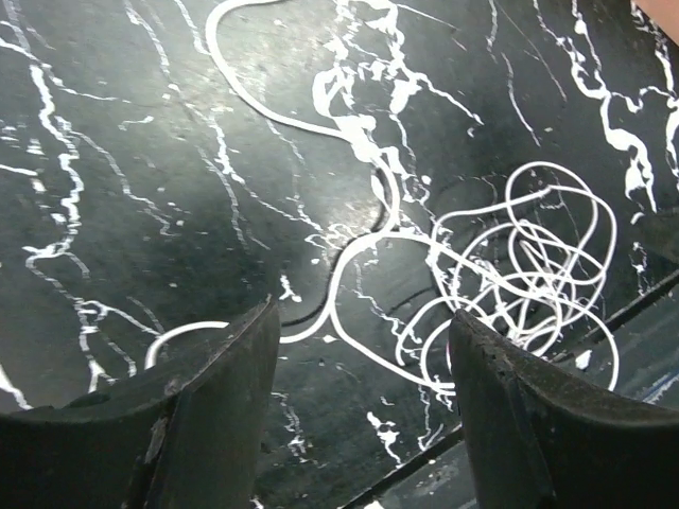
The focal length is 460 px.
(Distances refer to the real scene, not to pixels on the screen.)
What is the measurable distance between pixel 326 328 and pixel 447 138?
0.389ft

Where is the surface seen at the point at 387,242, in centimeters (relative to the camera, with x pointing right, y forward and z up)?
(2.6, 24.2, 0.6)

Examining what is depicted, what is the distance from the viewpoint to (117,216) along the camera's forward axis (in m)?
0.208

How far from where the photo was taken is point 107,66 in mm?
196

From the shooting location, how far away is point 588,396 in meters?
0.073

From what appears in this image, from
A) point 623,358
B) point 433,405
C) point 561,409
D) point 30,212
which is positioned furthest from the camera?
point 623,358

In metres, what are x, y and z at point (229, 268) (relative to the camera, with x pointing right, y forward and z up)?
(-0.052, 0.224, -0.007)

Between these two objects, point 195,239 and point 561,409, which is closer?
point 561,409

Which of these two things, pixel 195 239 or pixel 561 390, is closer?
pixel 561 390

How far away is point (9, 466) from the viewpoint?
0.144ft

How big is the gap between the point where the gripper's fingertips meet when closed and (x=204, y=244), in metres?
0.102

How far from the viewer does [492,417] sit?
9.2cm

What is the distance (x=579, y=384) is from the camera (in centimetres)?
8.2

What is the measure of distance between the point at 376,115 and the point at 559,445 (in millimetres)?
193

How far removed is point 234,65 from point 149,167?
59mm

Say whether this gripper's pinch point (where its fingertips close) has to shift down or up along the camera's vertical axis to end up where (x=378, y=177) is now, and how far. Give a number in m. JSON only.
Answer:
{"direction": "up", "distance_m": 0.058}

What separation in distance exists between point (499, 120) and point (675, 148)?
0.132m

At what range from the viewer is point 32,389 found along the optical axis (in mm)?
214

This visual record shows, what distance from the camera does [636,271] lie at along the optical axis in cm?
28.9

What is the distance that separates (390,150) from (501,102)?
0.224ft

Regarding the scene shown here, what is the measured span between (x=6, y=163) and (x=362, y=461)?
22.8 centimetres

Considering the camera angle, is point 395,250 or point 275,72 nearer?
point 275,72

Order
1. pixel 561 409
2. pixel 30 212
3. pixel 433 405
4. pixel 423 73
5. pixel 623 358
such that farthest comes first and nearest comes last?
pixel 623 358 > pixel 433 405 > pixel 423 73 > pixel 30 212 > pixel 561 409

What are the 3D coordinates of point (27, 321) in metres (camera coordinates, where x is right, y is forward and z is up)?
(-0.137, 0.208, -0.030)

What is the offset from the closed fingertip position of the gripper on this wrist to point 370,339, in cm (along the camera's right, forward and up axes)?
(1.1, 10.2, -2.8)

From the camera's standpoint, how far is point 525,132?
0.250 meters

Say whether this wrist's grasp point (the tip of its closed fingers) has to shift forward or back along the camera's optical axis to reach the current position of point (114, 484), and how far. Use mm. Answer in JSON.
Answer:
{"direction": "back", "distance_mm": 91}
